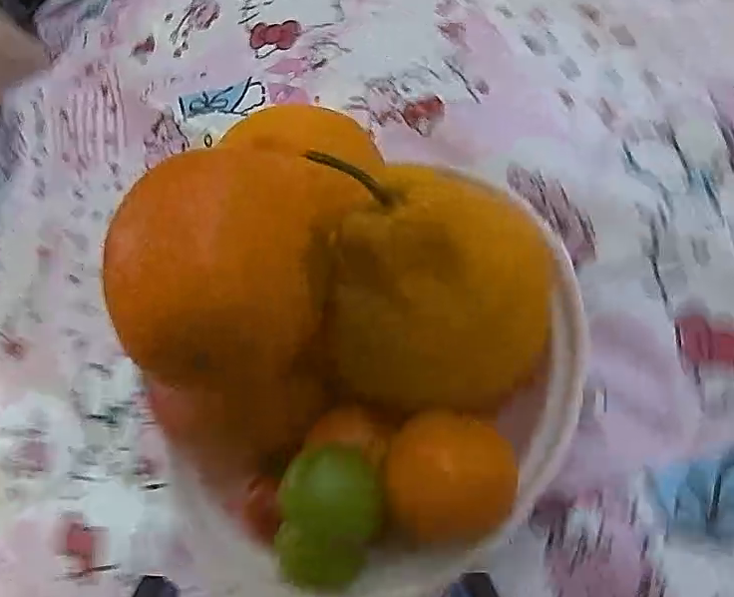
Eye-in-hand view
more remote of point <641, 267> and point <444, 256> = point <641, 267>
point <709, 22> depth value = 24.6 cm
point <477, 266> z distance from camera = 18.5 cm
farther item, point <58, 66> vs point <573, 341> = point <58, 66>
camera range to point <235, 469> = 23.5 cm
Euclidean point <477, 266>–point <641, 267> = 8.6 cm
